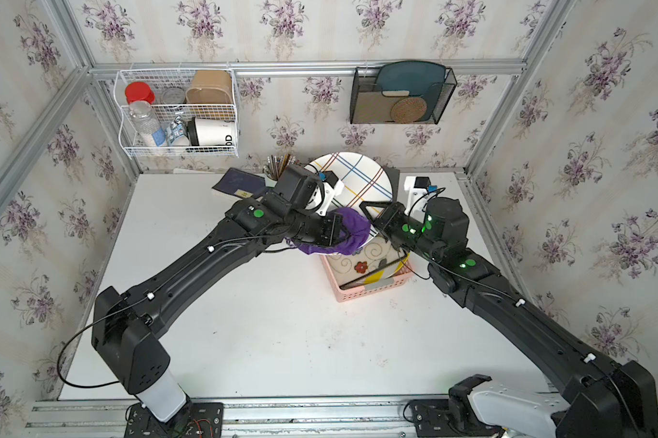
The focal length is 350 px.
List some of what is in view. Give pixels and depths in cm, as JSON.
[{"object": "round cork coaster", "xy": [406, 109], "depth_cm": 98.7}, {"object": "clear plastic bottle", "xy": [140, 111], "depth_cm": 86.8}, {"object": "teal plate in organizer", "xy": [425, 81], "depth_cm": 96.4}]
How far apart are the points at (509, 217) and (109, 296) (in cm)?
111.8
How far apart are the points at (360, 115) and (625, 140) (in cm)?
57.9
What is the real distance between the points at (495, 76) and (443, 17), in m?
0.259
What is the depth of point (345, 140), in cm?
119.1
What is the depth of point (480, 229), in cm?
107.4
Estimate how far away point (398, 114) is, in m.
1.002
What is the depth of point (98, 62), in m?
0.961
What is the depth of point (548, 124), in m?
0.929
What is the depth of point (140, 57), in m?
0.970
